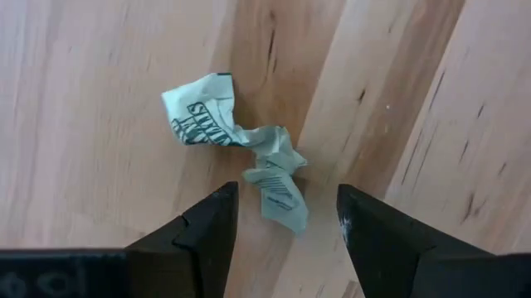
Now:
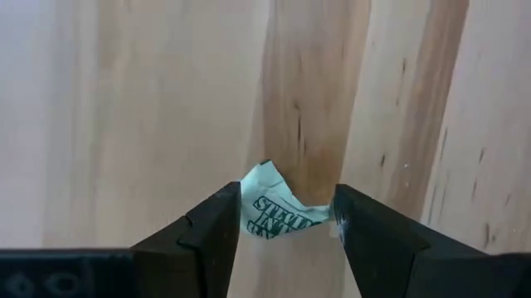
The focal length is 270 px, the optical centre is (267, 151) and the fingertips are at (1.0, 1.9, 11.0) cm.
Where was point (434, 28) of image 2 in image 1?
out of view
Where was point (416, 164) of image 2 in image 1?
[400, 106]
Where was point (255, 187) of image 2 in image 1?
[197, 92]
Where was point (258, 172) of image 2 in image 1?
[209, 81]
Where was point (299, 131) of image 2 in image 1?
[271, 45]
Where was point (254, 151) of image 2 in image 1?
[218, 58]
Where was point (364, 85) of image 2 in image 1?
[354, 5]
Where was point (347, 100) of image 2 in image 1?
[331, 19]
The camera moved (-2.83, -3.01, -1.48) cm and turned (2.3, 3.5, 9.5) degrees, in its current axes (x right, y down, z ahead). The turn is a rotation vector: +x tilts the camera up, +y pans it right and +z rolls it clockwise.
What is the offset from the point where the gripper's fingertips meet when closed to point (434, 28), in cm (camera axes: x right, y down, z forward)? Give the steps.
Same point in image 1: out of view, so can't triangulate
Depth ≈ 13.2 cm
Right of the camera ≈ 8.3 cm
Down from the camera ≈ -6.1 cm
Offset = (right, down, depth) − fingertips = (8.3, -6.1, 13.2) − (1.0, 1.9, 11.0) = (7.3, -8.0, 2.2) cm
Would the fingertips close on that exact spot? no
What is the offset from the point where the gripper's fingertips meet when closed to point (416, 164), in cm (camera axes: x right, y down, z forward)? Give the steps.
Same point in image 1: (400, 106)
Lens distortion: small
Without the rotation = (400, 106) rotated by (-2.3, -3.5, -9.5) degrees = (371, 99)
Shift in y = 99 − 164 = -65 px
Pixels from centre = 99 − 151 = -52 px
Depth = (focal length × move down − pixels from centre × move ahead) ÷ shift = (270 × (-3.01) − (-52) × (-1.48)) ÷ (-65) = (-812.7 − 76.96) ÷ (-65) = -889.66 ÷ (-65) = 13.7 cm
Right of the camera = (x − centre x) × depth ÷ focal length = (416 − 267) × 13.7 ÷ 270 = 7.6 cm
Down from the camera = (y − centre y) × depth ÷ focal length = (164 − 151) × 13.7 ÷ 270 = 0.7 cm
Offset = (right, down, depth) − fingertips = (7.6, 0.7, 13.7) − (1.0, 1.9, 11.0) = (6.6, -1.2, 2.7) cm
Would the fingertips close on that exact spot? no
